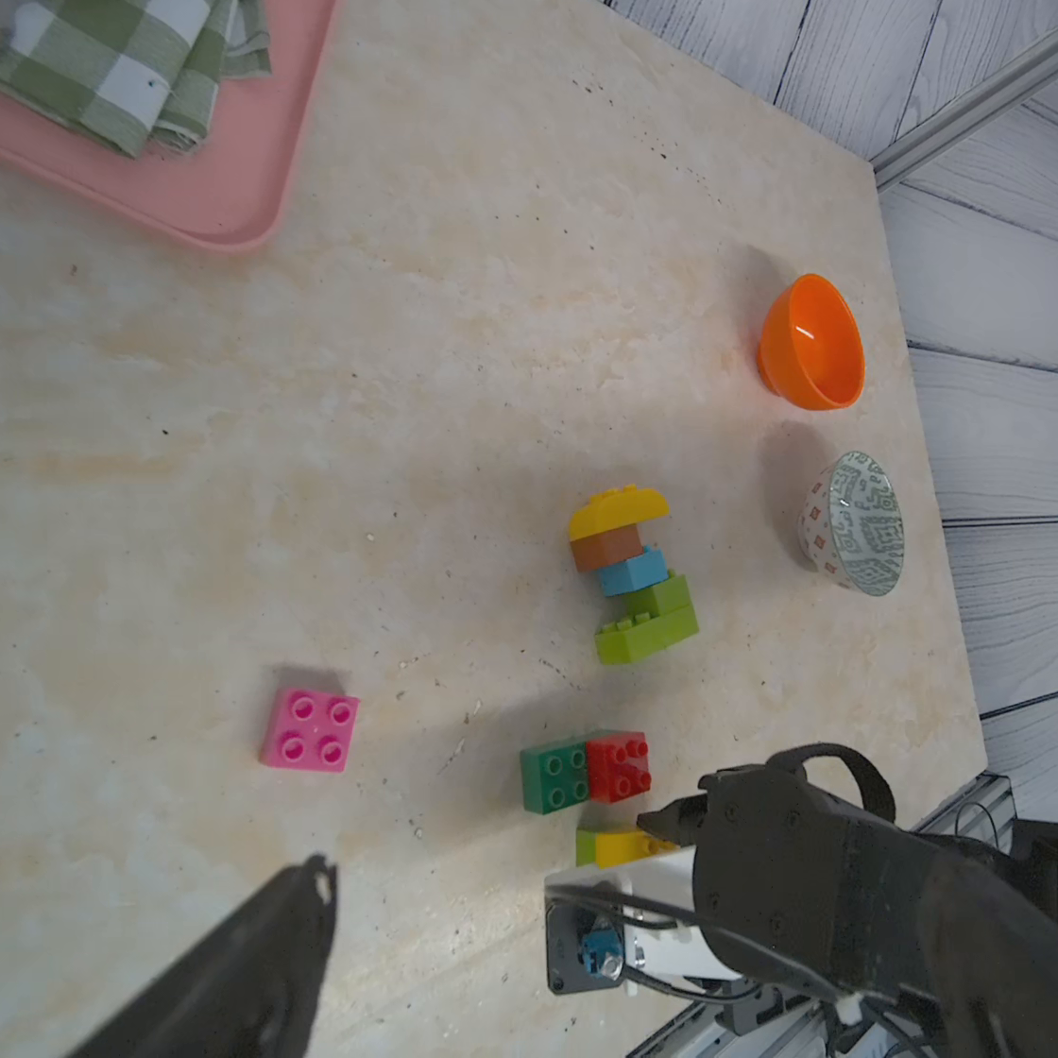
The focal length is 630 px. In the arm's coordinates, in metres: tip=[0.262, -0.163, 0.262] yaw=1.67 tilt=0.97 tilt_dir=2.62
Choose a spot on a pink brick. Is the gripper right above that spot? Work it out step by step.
Pink brick: at (311, 729)
Going straight down, the gripper lands at: (254, 770)
Error right in the picture ~ 0.018 m
Error up in the picture ~ 0.016 m
Picture right, in the arm's axes = (cos(yaw), sin(yaw)) = (cos(1.67), sin(1.67)) = (-0.099, 0.995)
Picture up, in the arm's axes = (-sin(yaw), cos(yaw)) = (-0.995, -0.099)
Move = error right * picture right + error up * picture up = 0.018 * (-0.099, 0.995) + 0.016 * (-0.995, -0.099) = (-0.018, 0.016) m
Target = tip + move = (0.262, -0.163) + (-0.018, 0.016) = (0.244, -0.147) m
Length of the move = sqrt((-0.018)**2 + 0.016**2) = 0.024 m
Lined up (within 0.02 m)? 0.024 >= 0.02, so no
